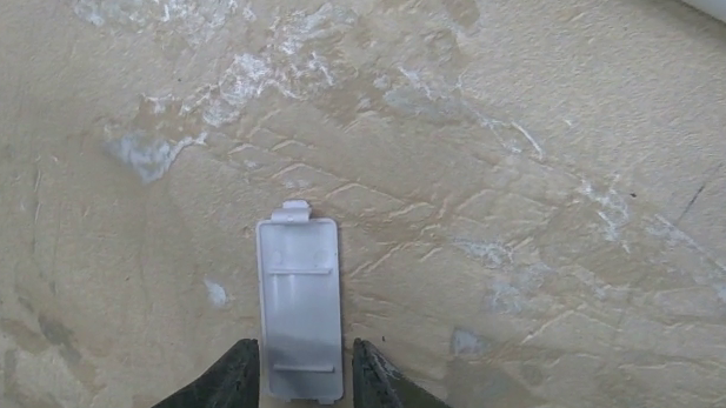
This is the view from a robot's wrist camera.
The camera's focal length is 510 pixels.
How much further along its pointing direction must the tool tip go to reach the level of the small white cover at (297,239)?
0.025 metres.
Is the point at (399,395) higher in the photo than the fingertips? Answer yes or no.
No.
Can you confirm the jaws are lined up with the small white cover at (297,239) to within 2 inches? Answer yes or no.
Yes.
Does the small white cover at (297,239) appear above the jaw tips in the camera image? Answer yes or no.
Yes.
